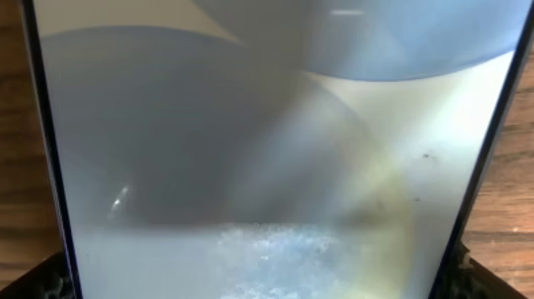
Q1. How far to the left or right of where the gripper is pointing is the phone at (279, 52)?
A1. right by 0.7 cm

Q2. In the wrist-mounted camera's frame, is an up or a down shift needed to point at the phone?
A2. up

